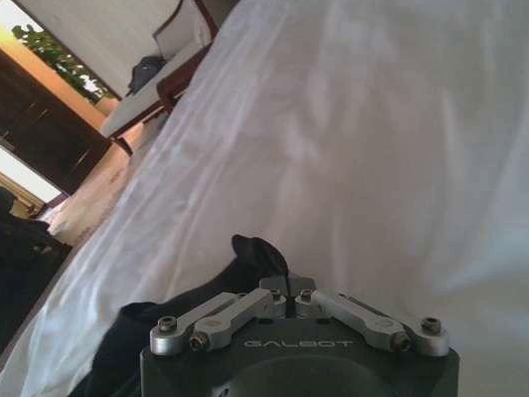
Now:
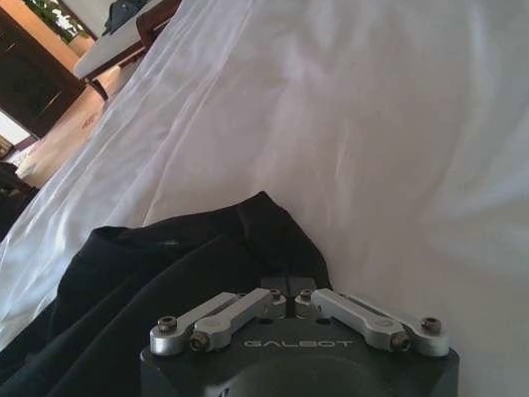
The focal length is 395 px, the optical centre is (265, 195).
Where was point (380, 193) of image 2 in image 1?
[369, 273]
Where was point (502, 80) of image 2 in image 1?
[469, 166]
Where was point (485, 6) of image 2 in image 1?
[454, 93]
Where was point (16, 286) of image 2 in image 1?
[53, 357]
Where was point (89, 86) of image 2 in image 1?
[114, 144]
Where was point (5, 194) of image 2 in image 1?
[38, 251]
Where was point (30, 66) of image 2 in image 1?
[61, 129]
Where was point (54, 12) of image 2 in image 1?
[82, 77]
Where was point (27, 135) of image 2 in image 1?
[58, 192]
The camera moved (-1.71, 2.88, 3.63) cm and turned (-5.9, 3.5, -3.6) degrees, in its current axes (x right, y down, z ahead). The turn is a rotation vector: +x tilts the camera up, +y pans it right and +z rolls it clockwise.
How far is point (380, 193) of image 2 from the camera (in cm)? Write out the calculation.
Match in image 1: (369, 273)
Lens distortion: small
With the camera's turn undone = (369, 273) rotated by (5.9, -3.5, 3.6) degrees = (339, 236)
Shift in y = 236 - 193 = 43 px
Pixels from centre = 236 - 195 = 41 px
Depth = (focal length * move down - pixels from centre * move ahead) / shift = (395 * 2.88 - 41 * 3.63) / 43 = (1137.6 - 148.83) / 43 = 988.77 / 43 = 23.0 cm
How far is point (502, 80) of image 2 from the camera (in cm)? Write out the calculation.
Match in image 1: (469, 166)
Lens distortion: small
With the camera's turn undone = (469, 166) rotated by (5.9, -3.5, 3.6) degrees = (444, 138)
Shift in x = 444 - 502 = -58 px
Pixels from centre = 444 - 265 = 179 px
Depth = (focal length * move right - pixels from centre * move ahead) / shift = (395 * (-1.71) - 179 * 3.63) / (-58) = (-675.45 - 649.77) / (-58) = -1325.22 / (-58) = 22.8 cm
